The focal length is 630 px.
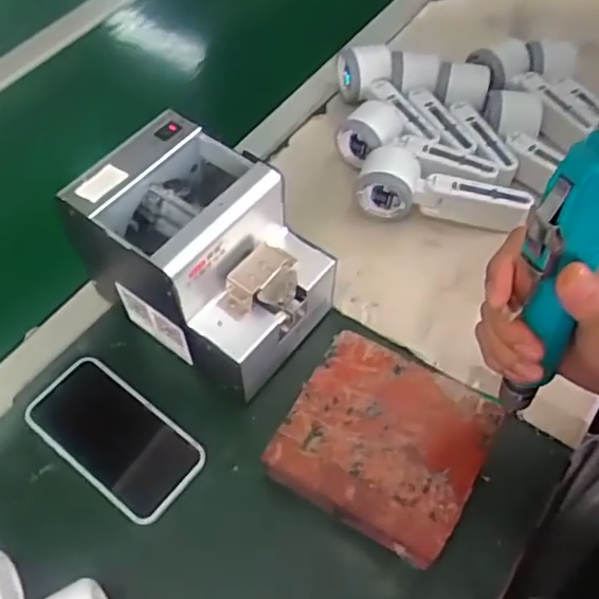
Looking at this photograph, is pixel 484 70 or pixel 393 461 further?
pixel 484 70

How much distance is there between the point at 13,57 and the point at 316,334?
0.57 metres

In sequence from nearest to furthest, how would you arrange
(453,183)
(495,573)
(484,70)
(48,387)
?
(495,573) < (48,387) < (453,183) < (484,70)

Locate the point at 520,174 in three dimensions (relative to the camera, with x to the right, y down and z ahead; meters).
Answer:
(0.225, -0.128, 0.643)

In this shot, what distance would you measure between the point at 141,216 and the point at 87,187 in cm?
5.5

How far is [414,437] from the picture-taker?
0.47 m

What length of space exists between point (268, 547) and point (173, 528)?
7.3 centimetres

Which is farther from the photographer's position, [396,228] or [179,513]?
[396,228]

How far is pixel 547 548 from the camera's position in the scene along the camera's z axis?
594 millimetres

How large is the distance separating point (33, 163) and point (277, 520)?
593mm

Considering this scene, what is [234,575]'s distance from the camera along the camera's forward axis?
18.28 inches

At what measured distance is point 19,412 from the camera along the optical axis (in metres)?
0.52

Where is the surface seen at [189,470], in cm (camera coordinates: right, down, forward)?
(-8.6, 13.3, 49.2)

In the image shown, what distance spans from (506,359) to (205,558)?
26.6 cm

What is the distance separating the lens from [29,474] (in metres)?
0.50

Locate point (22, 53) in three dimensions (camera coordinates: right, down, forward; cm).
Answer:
(-35.4, -31.5, 80.8)

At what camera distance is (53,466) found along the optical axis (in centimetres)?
50.4

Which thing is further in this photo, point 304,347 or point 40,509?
point 304,347

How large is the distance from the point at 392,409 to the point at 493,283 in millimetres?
169

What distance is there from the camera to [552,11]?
842mm

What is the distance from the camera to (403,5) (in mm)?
824

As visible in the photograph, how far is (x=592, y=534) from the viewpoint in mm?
594

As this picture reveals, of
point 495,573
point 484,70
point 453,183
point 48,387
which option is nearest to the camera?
point 495,573
